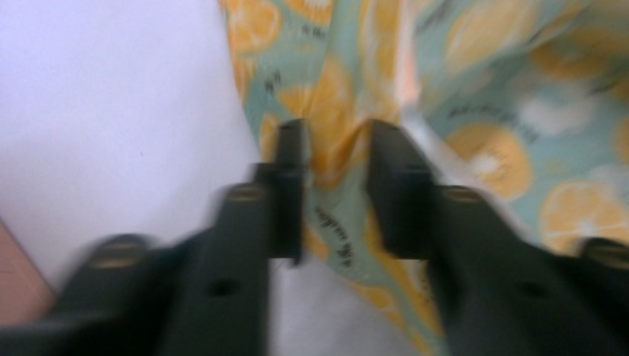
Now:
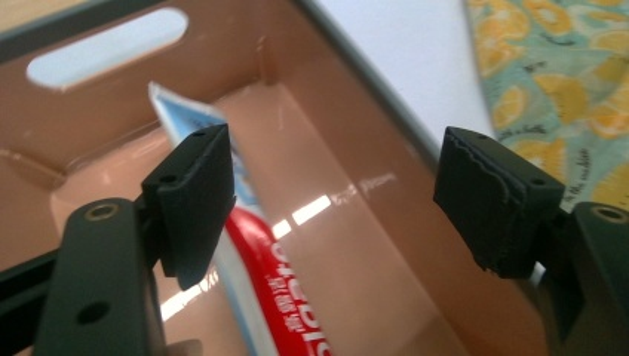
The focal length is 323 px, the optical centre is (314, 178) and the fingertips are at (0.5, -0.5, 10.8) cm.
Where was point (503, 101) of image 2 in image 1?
[263, 135]
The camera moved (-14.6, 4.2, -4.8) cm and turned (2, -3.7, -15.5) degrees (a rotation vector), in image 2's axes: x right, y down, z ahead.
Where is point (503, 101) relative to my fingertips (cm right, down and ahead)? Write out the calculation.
Same point in image 1: (263, 135)
Lens distortion: small
With the camera's turn undone = (263, 135) rotated by (-2, 3.7, 15.5) degrees = (296, 137)
Disparity in x = 296 - 503 = -207 px
Pixels from centre = 296 - 314 = -18 px
Depth = (focal length * move right - pixels from centre * move ahead) / disparity = (323 * (-14.6) - (-18) * (-4.8)) / (-207) = (-4715.8 - 86.4) / (-207) = -4802.2 / (-207) = 23.2 cm
Right of the camera = (x - centre x) * depth / focal length = (503 - 314) * 23.2 / 323 = 13.6 cm
Down from the camera = (y - centre y) * depth / focal length = (101 - 178) * 23.2 / 323 = -5.5 cm
From the fingertips = (right, down, depth) - fingertips = (13.6, -5.5, 23.2) - (0.5, -0.5, 10.8) = (13.1, -5.0, 12.4) cm
Between the fingers? no
